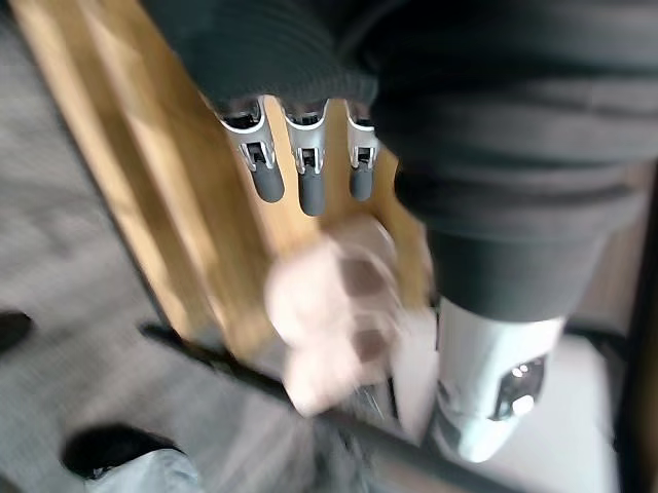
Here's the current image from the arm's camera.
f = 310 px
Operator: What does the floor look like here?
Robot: The floor is grey with a blurry, streaky look.
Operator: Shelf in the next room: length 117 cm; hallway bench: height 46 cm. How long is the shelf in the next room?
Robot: 117 cm
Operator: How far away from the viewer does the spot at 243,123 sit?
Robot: 0.129 meters
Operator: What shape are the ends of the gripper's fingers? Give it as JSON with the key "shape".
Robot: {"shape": "rounded"}
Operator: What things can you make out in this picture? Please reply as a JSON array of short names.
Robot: ["robot gripper fingers", "black and white robot arm", "wooden slats or boards", "pale blurry object with two darker patches", "grey floor", "dark shoe"]
